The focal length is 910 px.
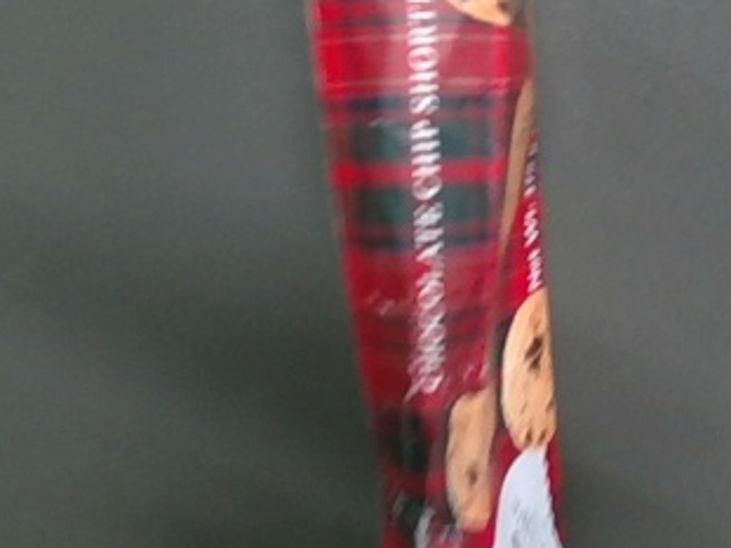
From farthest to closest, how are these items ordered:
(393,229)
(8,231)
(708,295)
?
(8,231)
(708,295)
(393,229)

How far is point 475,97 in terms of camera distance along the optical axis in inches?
7.21

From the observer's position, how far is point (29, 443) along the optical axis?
11.64 inches

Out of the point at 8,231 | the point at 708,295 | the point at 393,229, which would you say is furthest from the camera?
the point at 8,231

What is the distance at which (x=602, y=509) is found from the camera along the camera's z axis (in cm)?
27.7

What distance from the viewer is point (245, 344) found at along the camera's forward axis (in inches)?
11.04

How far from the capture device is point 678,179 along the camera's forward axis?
25.5 cm

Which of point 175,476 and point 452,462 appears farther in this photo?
point 175,476

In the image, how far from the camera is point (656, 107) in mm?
252

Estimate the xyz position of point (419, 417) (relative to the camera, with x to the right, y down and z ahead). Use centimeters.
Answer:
(1.2, 3.0, 19.1)

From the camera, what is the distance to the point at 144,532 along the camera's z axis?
29.7cm

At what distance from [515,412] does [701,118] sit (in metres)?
0.099

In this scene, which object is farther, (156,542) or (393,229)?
(156,542)

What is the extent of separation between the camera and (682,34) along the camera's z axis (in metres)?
0.247

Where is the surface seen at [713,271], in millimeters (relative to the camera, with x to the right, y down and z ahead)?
(103, -1, 259)

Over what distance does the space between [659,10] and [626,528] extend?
15.7 centimetres

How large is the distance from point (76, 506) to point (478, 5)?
0.205 meters

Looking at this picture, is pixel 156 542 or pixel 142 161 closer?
pixel 142 161

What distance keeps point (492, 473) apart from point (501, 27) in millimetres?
101

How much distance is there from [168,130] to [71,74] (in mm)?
30

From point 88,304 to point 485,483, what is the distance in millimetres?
140

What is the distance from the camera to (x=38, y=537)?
302 millimetres

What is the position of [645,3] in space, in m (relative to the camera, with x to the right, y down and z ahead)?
(0.078, -0.076, 0.247)
